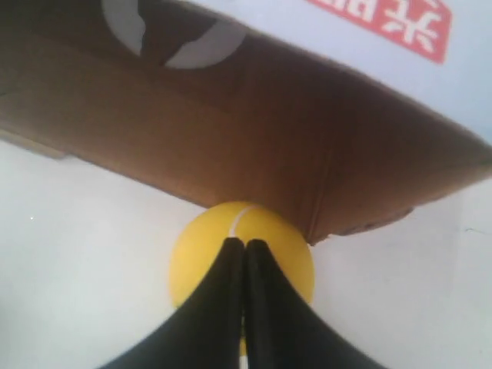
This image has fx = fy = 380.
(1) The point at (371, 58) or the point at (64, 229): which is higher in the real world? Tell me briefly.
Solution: The point at (371, 58) is higher.
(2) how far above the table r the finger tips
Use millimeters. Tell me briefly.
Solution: The tips are 62 mm up.
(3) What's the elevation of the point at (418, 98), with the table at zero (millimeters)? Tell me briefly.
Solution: It's 133 mm up.
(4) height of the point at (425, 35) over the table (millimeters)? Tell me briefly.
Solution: Its height is 132 mm.
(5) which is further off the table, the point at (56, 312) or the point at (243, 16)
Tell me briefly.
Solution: It's the point at (243, 16).
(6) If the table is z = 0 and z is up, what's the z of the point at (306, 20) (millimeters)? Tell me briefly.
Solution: Its height is 133 mm.
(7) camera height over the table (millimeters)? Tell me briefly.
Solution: It's 184 mm up.
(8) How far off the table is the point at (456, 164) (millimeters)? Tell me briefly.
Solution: Its height is 115 mm.
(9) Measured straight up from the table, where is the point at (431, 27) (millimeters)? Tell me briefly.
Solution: It's 132 mm up.
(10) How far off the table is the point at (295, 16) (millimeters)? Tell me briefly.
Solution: It's 133 mm up.
